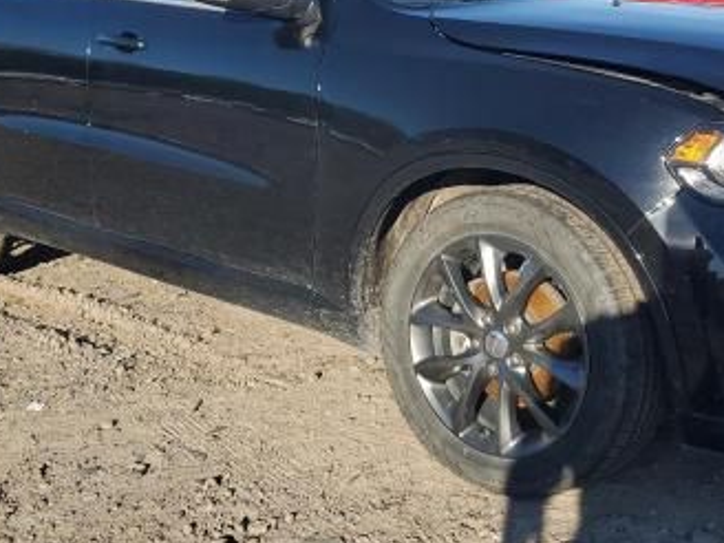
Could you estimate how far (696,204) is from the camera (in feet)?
8.77

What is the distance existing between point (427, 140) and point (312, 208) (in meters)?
0.51

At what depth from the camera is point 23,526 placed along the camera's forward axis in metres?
3.11

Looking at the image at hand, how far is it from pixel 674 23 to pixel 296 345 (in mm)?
2011

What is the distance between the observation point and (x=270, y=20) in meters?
3.50

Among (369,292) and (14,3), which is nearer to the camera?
(369,292)

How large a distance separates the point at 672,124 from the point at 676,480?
118 cm

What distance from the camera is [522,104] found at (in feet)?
9.59

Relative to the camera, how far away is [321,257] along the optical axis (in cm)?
347

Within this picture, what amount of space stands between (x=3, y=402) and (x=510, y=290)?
6.23 feet

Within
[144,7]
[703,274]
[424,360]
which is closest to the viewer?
[703,274]

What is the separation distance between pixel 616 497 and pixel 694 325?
73 centimetres

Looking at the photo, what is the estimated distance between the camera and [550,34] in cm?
304

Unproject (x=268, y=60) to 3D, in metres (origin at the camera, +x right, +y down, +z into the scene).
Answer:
(-0.30, -0.68, 3.48)

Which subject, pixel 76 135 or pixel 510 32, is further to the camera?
pixel 76 135

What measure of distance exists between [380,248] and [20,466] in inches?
50.5

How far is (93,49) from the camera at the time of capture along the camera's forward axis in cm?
400

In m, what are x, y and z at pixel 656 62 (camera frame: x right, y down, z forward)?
(0.78, -0.55, 2.83)

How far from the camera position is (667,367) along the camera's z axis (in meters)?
2.79

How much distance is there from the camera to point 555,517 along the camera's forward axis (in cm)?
309

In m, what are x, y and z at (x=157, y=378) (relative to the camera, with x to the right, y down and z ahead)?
(-0.75, 0.39, 4.12)

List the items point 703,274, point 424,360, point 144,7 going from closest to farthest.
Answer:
point 703,274 → point 424,360 → point 144,7

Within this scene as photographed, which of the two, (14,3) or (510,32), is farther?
(14,3)
